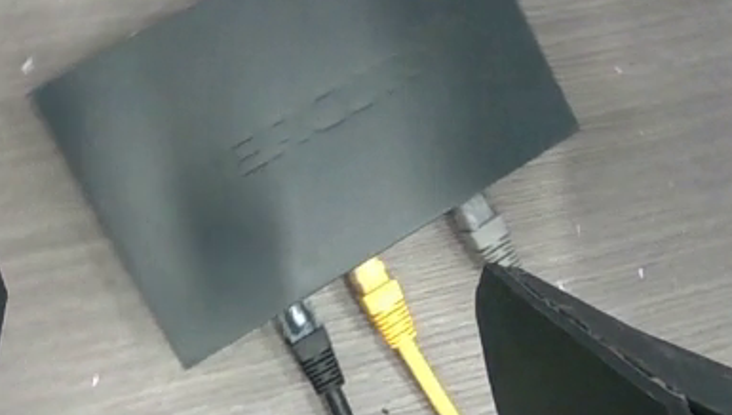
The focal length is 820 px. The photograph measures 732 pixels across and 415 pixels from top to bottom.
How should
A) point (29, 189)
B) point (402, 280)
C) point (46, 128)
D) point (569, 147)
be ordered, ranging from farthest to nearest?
1. point (569, 147)
2. point (402, 280)
3. point (29, 189)
4. point (46, 128)

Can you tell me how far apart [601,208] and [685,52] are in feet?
0.233

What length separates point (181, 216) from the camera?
0.251 metres

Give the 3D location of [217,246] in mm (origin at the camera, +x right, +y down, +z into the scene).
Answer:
(-47, 12, 255)

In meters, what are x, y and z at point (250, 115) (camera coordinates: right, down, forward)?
(-0.037, -0.029, 0.257)

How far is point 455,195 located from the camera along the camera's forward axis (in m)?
0.281

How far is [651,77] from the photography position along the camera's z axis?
335mm

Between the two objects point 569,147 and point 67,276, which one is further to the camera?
point 569,147

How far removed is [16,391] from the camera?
10.24 inches

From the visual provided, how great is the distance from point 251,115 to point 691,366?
18.0 centimetres

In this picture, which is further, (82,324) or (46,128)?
(82,324)

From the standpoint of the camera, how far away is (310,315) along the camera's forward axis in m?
0.278

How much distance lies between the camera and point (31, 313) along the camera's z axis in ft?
0.855

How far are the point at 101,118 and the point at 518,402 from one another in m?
0.160

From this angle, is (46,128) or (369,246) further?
(369,246)

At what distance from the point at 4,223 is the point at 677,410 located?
0.744 feet

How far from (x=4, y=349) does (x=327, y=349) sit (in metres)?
0.107

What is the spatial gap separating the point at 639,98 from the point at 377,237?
5.08 inches

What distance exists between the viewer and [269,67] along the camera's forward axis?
258mm

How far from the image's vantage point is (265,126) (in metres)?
0.259

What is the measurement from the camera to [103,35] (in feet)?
0.869

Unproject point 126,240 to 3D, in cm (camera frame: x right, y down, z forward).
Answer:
(-7.4, 1.0, 24.6)

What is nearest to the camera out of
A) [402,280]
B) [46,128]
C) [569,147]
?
[46,128]
